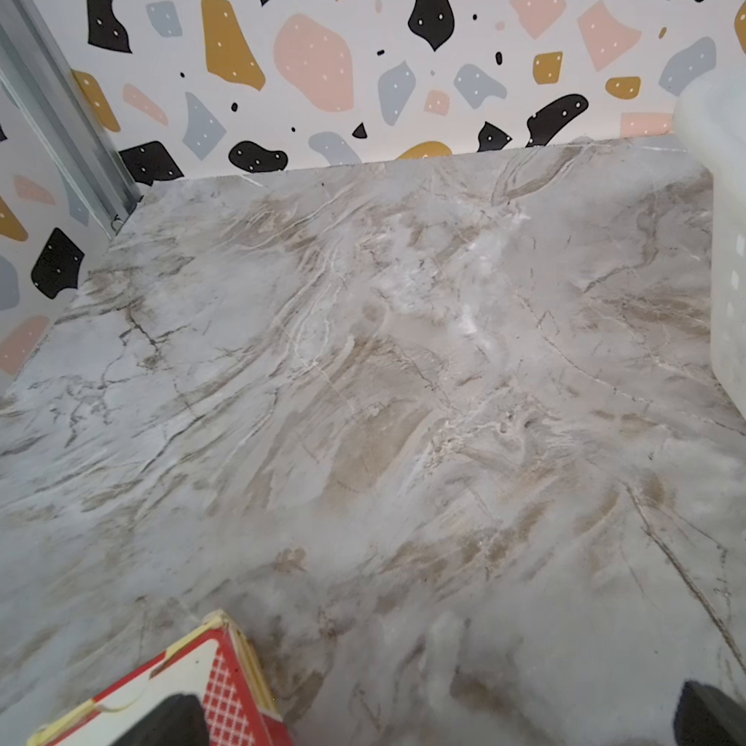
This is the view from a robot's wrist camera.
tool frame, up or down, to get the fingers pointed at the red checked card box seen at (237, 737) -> Down.
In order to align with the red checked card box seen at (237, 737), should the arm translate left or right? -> Left.
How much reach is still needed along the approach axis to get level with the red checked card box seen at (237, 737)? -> 0.027 m.
